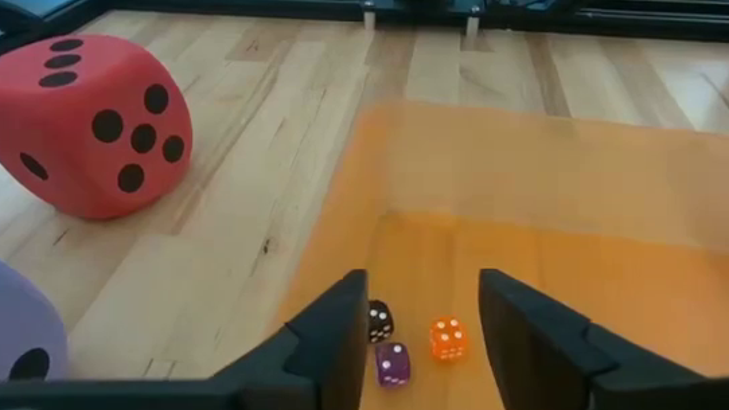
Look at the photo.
Prompt: How far from the camera would you say the spot at pixel (544, 163) is?
Response: roughly 22.3 centimeters

Prompt: is the spot at pixel (709, 182) closer than 50 centimeters to the camera
Response: yes

Prompt: So is the spot at pixel (105, 38) further from the camera than 40 centimeters, would you say?
Response: no

Prompt: The spot at pixel (117, 371) vs the spot at pixel (190, 108): is the first one farther from the camera?
Response: no

Prompt: The spot at pixel (221, 239) is less than 10 centimeters from camera, true?
Response: no

Prompt: Along the viewing direction, how far away is the spot at pixel (444, 211)?
Response: roughly 25.4 centimeters

